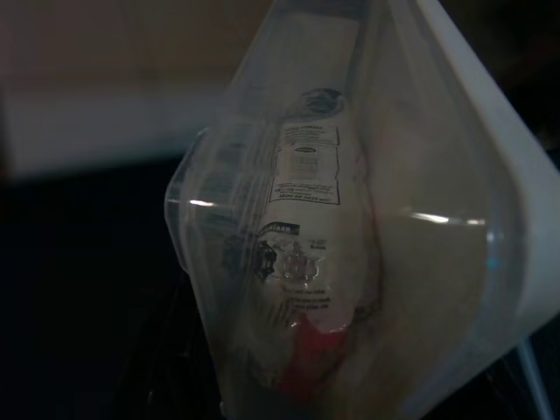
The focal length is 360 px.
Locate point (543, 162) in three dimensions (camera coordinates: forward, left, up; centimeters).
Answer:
(10.1, -7.6, 1.4)

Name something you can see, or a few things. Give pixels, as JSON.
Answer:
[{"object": "box", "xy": [350, 227]}]

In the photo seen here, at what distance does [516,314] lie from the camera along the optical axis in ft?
0.297

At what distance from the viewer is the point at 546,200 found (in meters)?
0.092

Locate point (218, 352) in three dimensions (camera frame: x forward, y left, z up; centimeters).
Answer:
(8.0, 1.4, -3.2)

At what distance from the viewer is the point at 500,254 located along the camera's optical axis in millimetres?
93

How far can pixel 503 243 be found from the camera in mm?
93

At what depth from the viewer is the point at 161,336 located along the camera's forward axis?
0.222 feet

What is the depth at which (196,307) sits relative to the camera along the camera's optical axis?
0.237 ft

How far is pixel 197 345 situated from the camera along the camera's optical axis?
0.230ft

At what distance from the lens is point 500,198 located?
0.100 m
